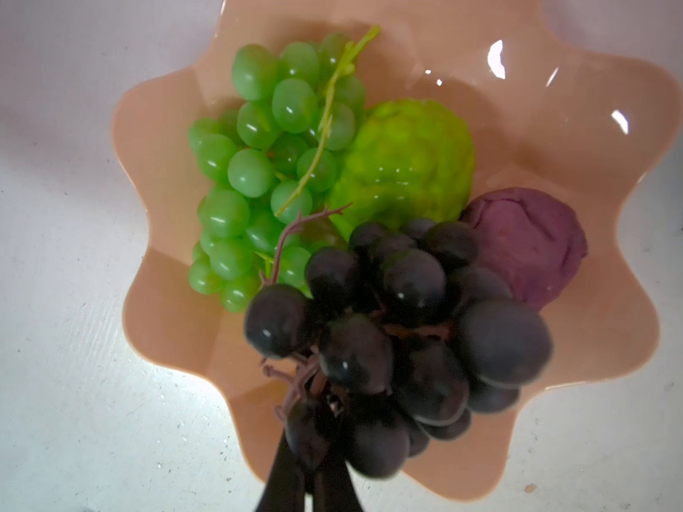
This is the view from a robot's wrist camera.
The depth of the surface at (421,217) is 4.6 in.
As for the surface at (13,86) and the surface at (170,112), the farther away is the surface at (13,86).
Measured from the camera, the surface at (179,336) is 5.7 in away.
The camera's distance to the surface at (550,490) comes out to 8.6 in.
The camera depth at the surface at (191,137) is 5.1 in.
The camera sees the surface at (540,286) at a depth of 5.0 in.
